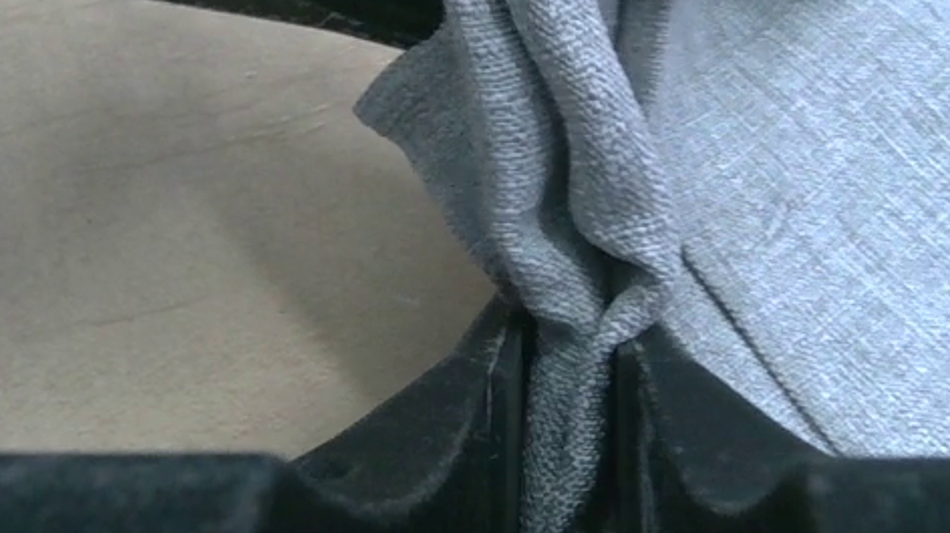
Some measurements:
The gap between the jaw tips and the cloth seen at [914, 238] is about 62 mm.
